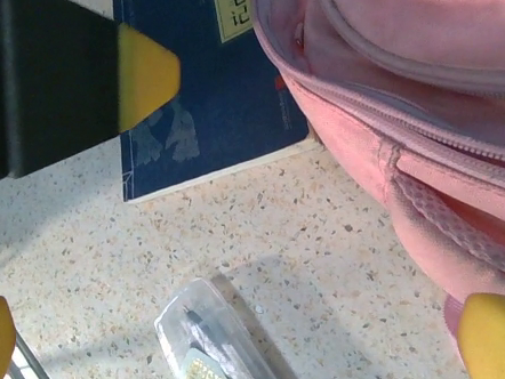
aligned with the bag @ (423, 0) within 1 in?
Nope
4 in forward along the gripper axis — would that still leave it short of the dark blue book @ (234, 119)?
Yep
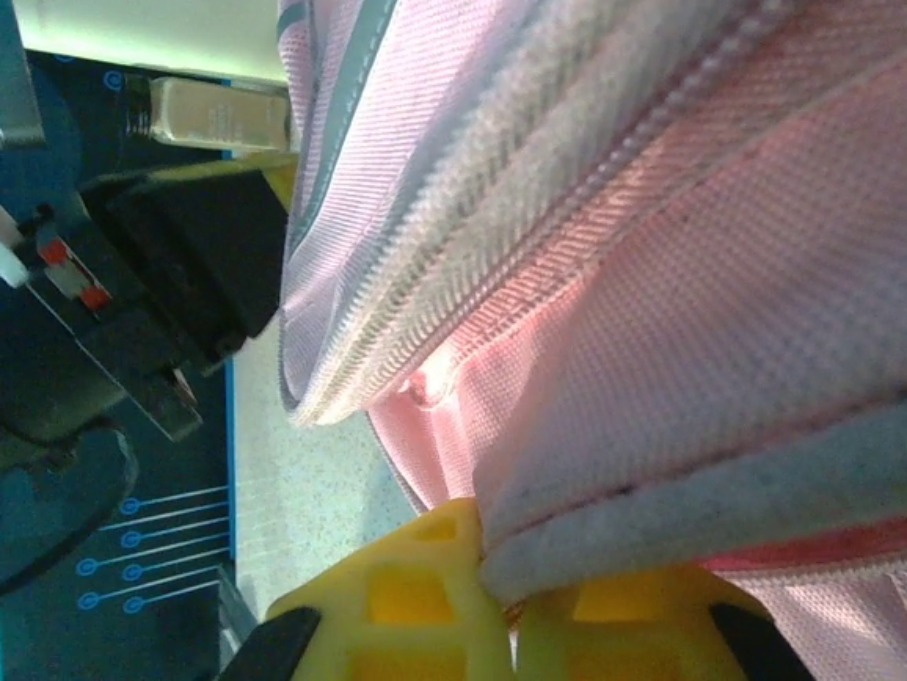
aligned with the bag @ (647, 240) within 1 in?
Nope
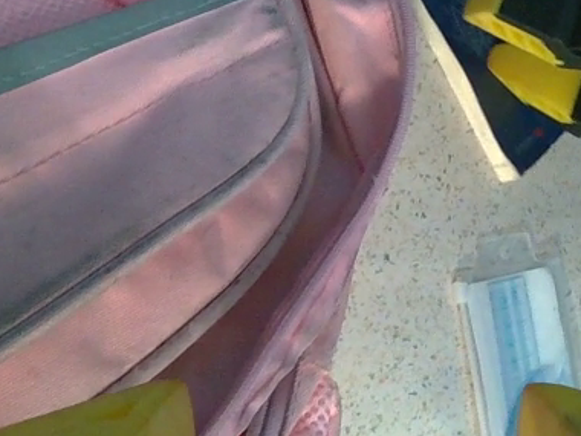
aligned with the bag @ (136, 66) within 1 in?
Nope
